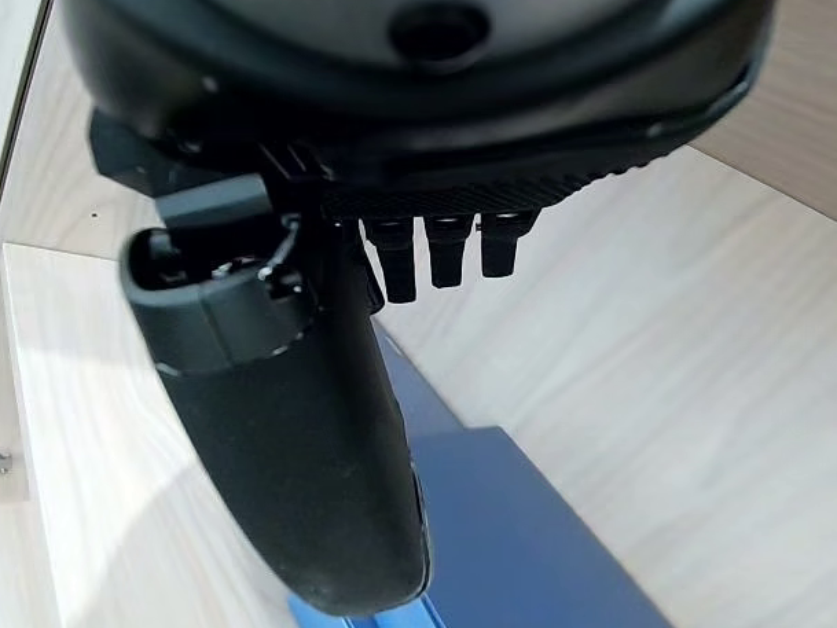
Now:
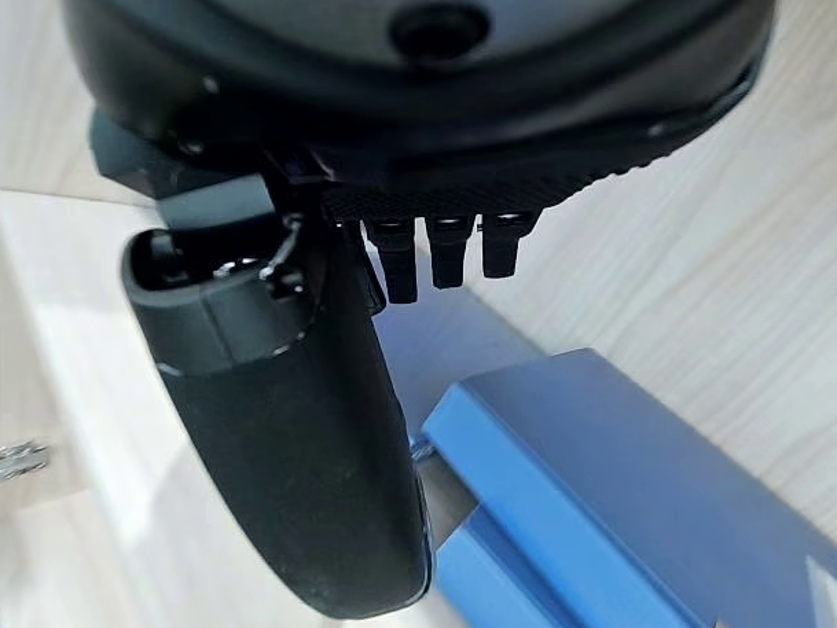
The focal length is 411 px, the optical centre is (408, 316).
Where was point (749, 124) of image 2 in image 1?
[628, 261]
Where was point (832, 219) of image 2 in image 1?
[686, 348]
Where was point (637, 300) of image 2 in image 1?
[538, 389]
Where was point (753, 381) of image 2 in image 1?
[623, 475]
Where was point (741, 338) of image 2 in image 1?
[615, 436]
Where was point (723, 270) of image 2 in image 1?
[604, 375]
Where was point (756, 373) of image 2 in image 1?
[625, 468]
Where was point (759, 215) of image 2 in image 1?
[631, 335]
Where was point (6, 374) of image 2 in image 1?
out of view
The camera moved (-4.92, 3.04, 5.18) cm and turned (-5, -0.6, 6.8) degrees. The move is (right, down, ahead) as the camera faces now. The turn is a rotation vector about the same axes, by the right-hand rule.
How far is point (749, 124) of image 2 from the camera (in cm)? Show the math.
Same point in image 1: (628, 261)
Lens distortion: small
Corrected for the turn = (628, 261) rotated by (5, 0.6, -6.8) degrees = (627, 197)
Shift in x = 627 - 749 = -122 px
Pixels from centre = 627 - 408 = 219 px
Depth = (focal length * move right - pixels from centre * move ahead) / shift = (411 * (-4.92) - 219 * 5.18) / (-122) = (-2022.12 - 1134.42) / (-122) = -3156.54 / (-122) = 25.9 cm
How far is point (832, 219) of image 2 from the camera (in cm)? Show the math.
Same point in image 1: (686, 348)
Lens distortion: small
Corrected for the turn = (686, 348) rotated by (5, 0.6, -6.8) degrees = (692, 279)
Shift in x = 692 - 832 = -140 px
Pixels from centre = 692 - 408 = 284 px
Depth = (focal length * move right - pixels from centre * move ahead) / shift = (411 * (-4.92) - 284 * 5.18) / (-140) = (-2022.12 - 1471.12) / (-140) = -3493.24 / (-140) = 25.0 cm
